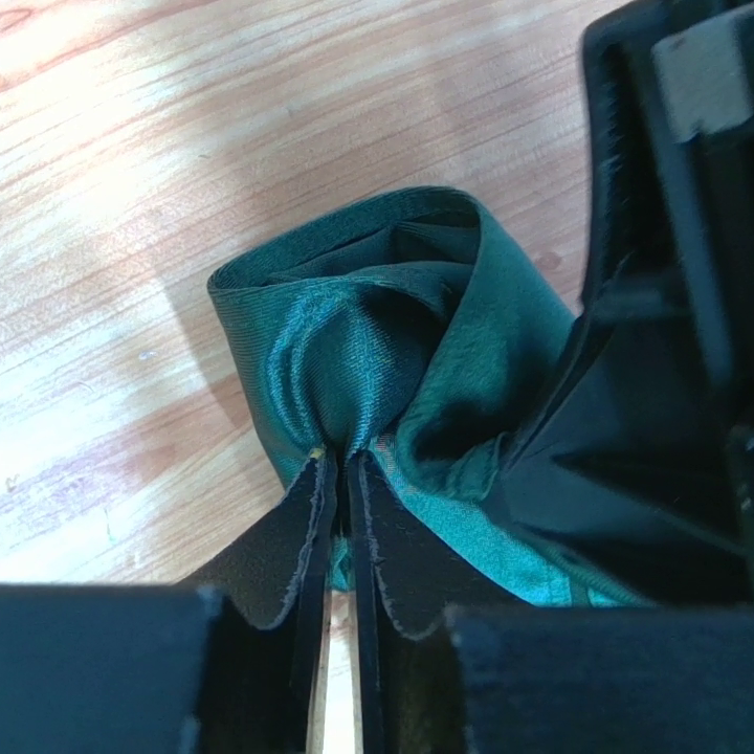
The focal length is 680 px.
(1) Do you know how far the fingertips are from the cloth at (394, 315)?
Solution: 3.6 cm in a straight line.
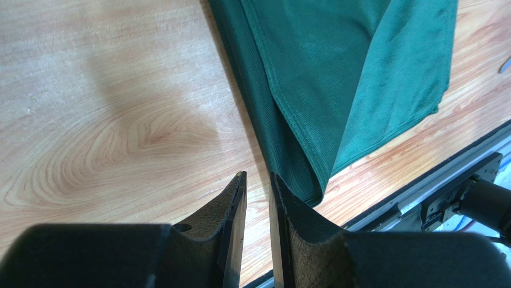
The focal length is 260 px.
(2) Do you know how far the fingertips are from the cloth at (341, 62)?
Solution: 12.1 cm in a straight line.
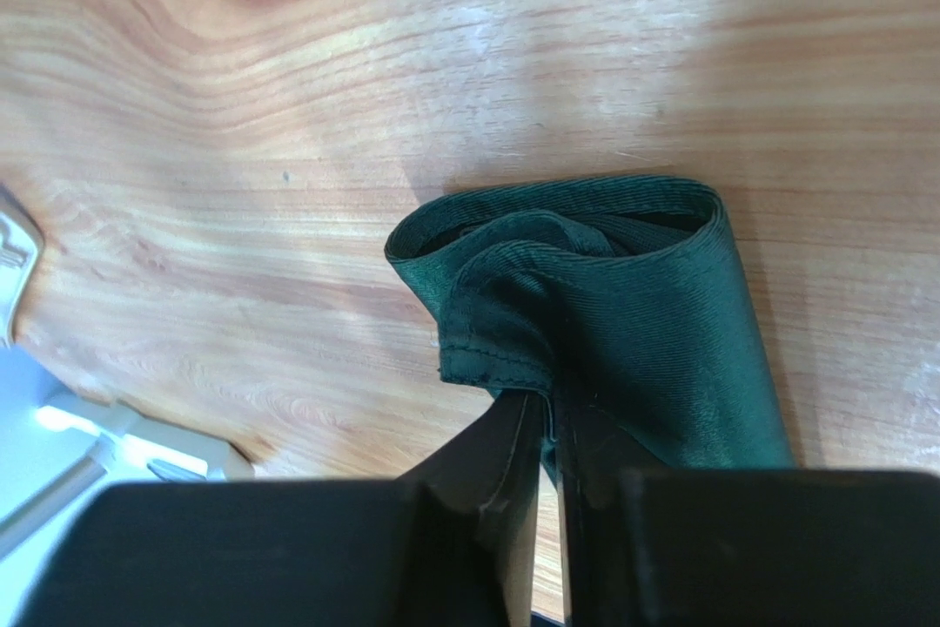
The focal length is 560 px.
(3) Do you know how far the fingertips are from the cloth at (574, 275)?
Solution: 4.8 cm in a straight line.
